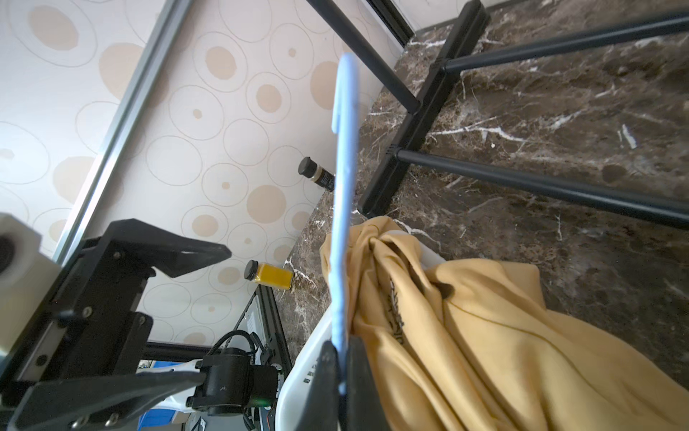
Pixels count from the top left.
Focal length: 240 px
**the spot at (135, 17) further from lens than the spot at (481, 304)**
Yes

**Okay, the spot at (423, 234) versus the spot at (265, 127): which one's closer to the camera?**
The spot at (423, 234)

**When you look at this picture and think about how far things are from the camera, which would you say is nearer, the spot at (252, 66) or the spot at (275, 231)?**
The spot at (252, 66)

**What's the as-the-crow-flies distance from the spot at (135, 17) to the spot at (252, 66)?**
Approx. 20 centimeters

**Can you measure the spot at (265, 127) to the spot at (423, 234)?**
Approx. 45 centimeters

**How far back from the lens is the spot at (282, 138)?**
Approx. 62 centimeters

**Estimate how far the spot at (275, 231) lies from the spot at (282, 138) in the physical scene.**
Approx. 25 centimeters

